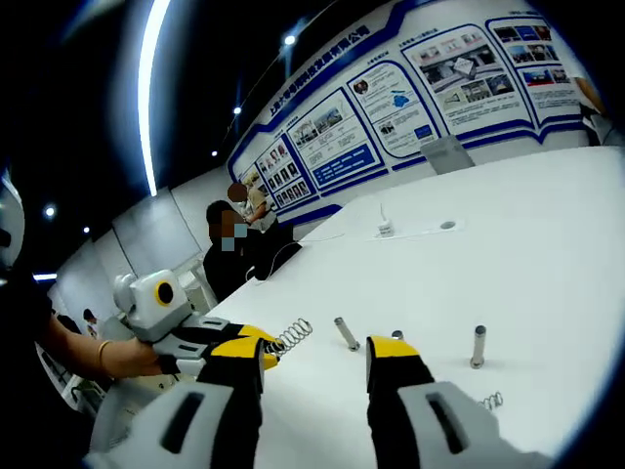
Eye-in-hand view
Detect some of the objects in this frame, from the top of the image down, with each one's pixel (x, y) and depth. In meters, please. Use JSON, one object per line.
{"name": "gray box", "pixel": [445, 154], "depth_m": 1.116}
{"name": "metal pin", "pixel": [353, 344], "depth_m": 0.250}

